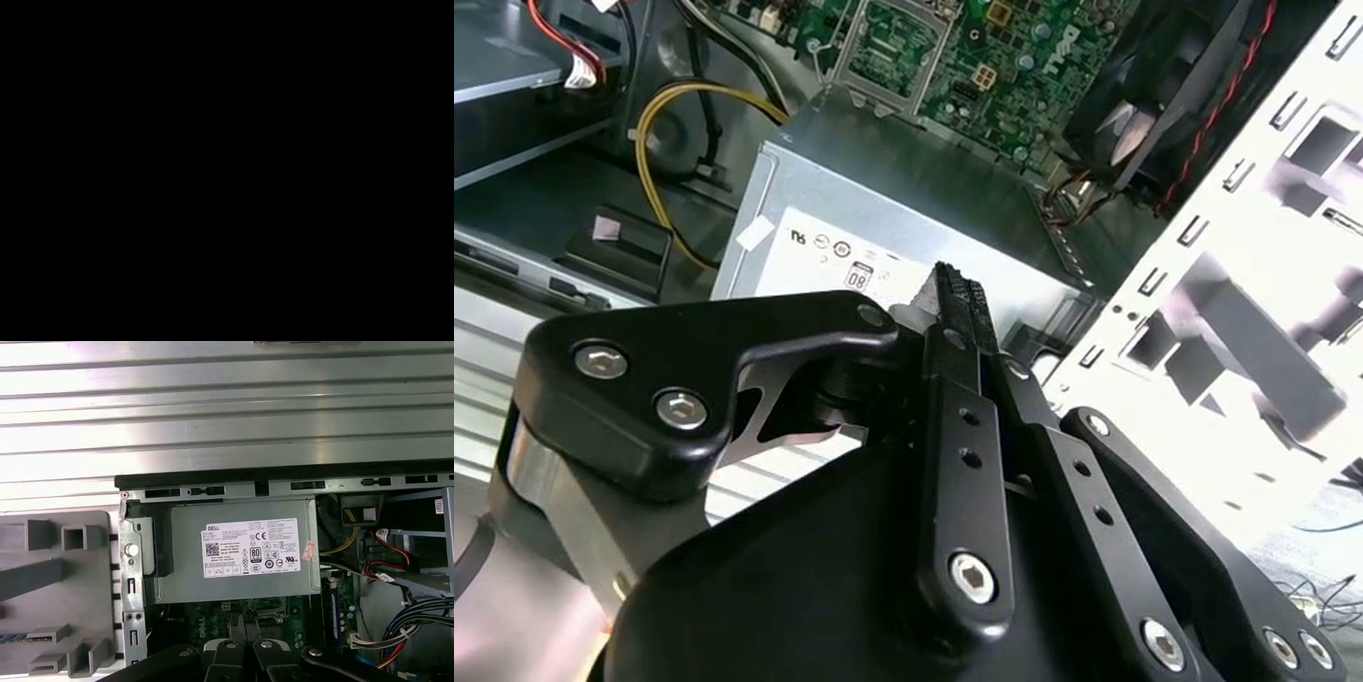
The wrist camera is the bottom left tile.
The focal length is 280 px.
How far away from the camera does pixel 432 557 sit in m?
0.298

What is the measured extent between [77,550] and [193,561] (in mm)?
229

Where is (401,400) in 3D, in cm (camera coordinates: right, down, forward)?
(24.8, -16.2, 39.4)

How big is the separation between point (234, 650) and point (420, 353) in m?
0.489

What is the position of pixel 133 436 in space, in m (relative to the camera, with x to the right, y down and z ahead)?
(-0.130, -0.108, 0.384)

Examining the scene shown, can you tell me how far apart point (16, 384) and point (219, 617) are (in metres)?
0.420

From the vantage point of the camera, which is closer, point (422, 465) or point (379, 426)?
point (422, 465)

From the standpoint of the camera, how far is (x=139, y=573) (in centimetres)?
20.8

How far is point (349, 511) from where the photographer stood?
9.16 inches

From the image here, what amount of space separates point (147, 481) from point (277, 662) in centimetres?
15.9

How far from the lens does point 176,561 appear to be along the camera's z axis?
0.222 meters

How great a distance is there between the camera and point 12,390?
15.06 inches

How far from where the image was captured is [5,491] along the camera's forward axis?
378 mm

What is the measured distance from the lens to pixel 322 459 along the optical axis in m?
0.389

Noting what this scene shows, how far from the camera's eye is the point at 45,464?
38.0 centimetres

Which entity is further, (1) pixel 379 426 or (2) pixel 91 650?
(1) pixel 379 426

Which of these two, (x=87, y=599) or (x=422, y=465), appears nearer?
(x=422, y=465)

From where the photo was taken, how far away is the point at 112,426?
38.4 cm

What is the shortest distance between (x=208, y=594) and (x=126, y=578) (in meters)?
0.064

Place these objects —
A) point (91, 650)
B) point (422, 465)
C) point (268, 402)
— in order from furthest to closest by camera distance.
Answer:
point (268, 402) > point (91, 650) > point (422, 465)

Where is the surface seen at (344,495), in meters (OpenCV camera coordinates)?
(0.096, -0.016, 0.228)

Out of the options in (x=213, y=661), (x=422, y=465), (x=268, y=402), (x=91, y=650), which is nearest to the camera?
(x=213, y=661)

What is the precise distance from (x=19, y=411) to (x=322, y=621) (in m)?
0.495
